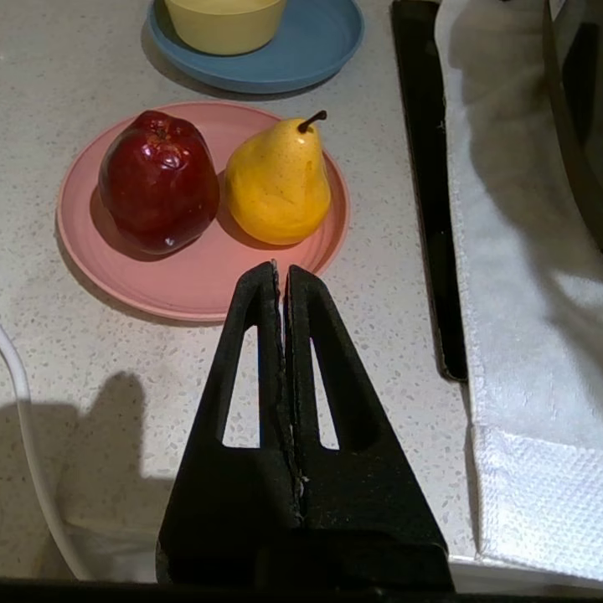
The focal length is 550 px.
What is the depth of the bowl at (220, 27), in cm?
51.8
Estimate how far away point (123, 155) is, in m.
0.339
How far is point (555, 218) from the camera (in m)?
0.410
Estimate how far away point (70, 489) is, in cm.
31.7
